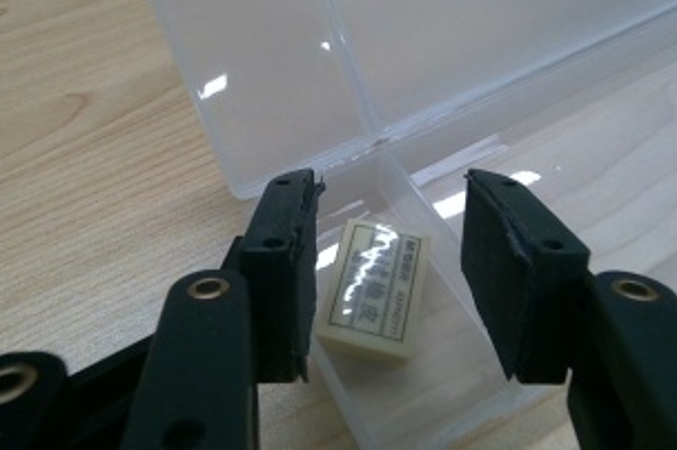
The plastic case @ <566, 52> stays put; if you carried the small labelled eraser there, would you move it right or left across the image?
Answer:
right
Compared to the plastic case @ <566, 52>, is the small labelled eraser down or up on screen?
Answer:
down
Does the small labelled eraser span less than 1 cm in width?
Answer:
no
